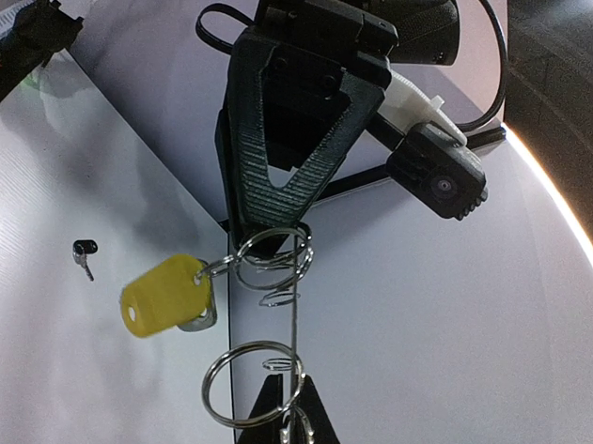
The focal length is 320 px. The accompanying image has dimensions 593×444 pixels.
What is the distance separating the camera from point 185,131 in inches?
28.95

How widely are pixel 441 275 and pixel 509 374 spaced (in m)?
0.294

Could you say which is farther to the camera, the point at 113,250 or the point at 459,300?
the point at 459,300

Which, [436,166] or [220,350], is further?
[220,350]

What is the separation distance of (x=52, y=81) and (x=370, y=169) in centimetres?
88.9

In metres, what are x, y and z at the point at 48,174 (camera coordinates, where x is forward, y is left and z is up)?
(0.385, 0.377, 0.074)

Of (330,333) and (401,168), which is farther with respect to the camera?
(330,333)

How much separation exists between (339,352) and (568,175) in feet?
8.030

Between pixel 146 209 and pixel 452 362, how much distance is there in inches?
28.82

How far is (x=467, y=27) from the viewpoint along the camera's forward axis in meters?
0.593

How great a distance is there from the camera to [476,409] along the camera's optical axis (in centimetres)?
51.9

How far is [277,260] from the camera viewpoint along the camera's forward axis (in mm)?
112

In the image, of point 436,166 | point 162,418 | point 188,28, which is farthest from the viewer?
point 188,28

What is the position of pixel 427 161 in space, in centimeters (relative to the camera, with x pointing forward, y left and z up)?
(15.3, -6.7, 3.1)

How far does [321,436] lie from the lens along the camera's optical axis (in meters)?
0.060

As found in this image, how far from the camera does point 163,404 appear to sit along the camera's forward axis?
458 mm

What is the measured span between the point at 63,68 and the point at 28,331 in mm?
474

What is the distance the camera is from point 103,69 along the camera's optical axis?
567 mm

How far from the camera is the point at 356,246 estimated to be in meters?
0.860

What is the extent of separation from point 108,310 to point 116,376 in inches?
4.16

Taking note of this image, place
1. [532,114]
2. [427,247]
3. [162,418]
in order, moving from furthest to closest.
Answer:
1. [532,114]
2. [427,247]
3. [162,418]

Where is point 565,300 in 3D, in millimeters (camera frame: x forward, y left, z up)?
(559, -634, -184)

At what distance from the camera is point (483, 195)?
0.151 m
